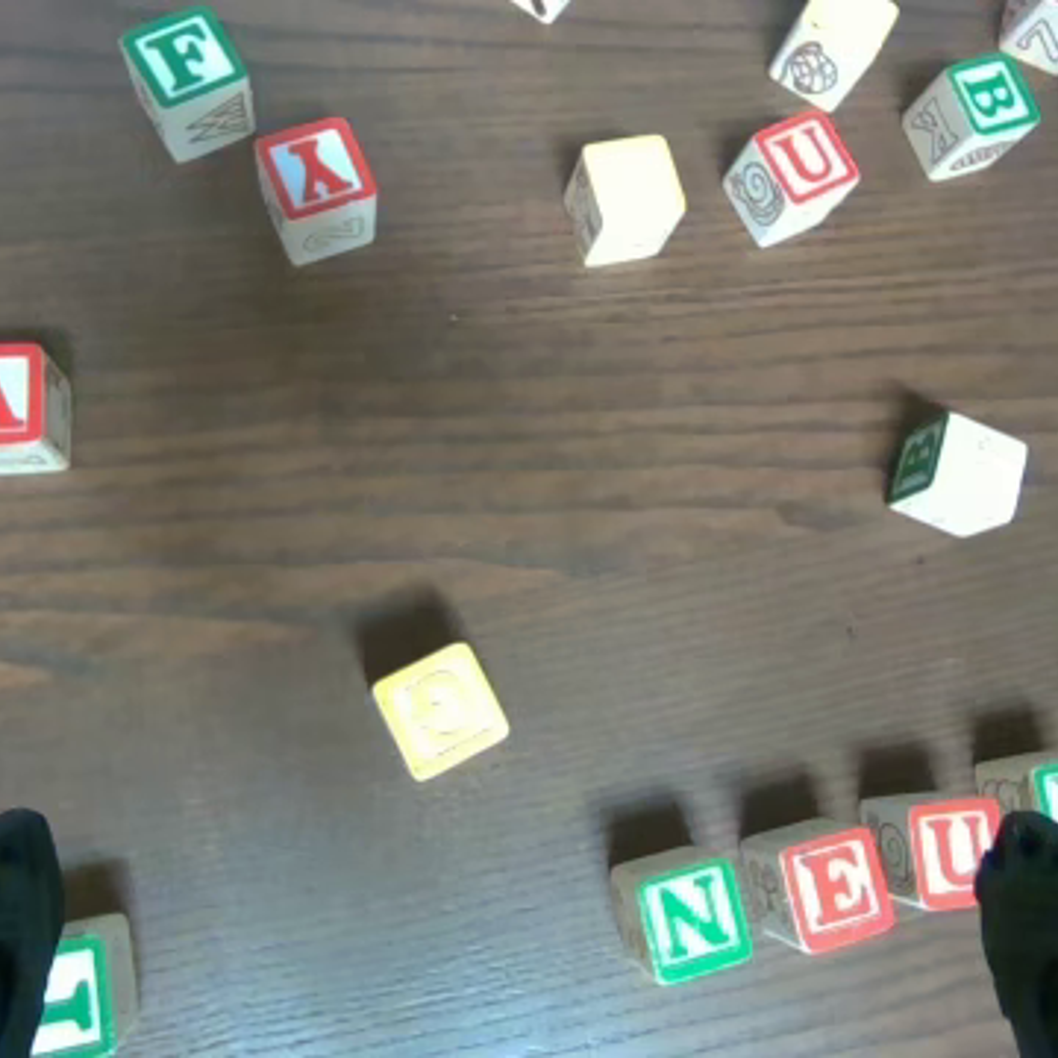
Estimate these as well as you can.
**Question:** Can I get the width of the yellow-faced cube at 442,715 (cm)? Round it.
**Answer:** 3 cm

